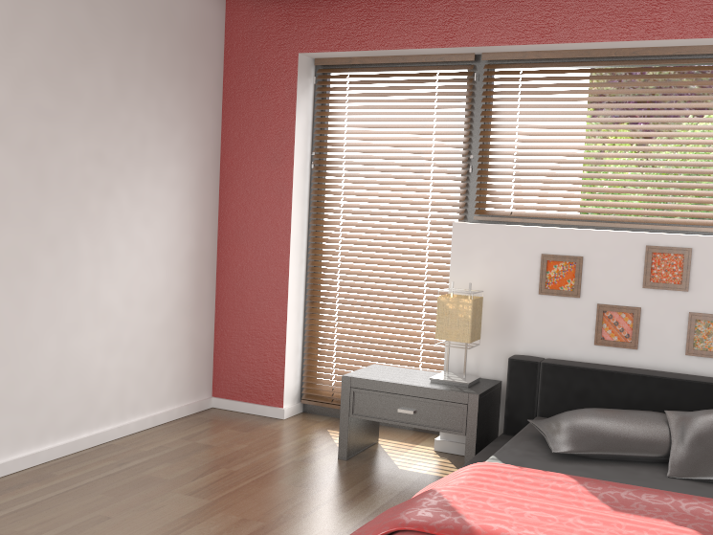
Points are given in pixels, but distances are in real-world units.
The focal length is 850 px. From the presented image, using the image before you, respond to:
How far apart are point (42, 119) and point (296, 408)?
7.29 feet

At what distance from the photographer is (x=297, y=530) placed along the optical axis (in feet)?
10.6

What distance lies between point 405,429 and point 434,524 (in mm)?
2452

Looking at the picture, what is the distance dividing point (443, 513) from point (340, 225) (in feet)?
8.72

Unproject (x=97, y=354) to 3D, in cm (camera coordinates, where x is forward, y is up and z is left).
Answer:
(420, -43, 129)

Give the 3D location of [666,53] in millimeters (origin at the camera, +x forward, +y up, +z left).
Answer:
(4152, 1037, -1502)

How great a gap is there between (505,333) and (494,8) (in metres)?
1.65

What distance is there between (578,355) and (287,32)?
2400 mm

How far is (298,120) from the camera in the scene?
191 inches

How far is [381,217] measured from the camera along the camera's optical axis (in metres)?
4.85

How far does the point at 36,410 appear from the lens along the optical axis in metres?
3.86

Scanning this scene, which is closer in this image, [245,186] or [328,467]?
[328,467]

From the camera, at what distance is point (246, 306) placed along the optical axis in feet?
16.5

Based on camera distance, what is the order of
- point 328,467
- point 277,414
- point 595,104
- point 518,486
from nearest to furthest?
point 518,486
point 328,467
point 595,104
point 277,414

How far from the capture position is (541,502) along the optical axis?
2.63 metres

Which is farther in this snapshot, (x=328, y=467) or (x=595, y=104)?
(x=595, y=104)

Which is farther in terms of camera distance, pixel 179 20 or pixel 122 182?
pixel 179 20

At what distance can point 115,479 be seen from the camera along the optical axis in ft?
12.2

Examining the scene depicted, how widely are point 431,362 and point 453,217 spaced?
813mm

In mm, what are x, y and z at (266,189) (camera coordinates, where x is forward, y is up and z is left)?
(4936, 449, 522)

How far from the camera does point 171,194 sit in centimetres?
466

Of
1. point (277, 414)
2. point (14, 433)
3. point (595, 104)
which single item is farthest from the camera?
point (277, 414)

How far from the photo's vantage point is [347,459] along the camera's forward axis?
419 cm
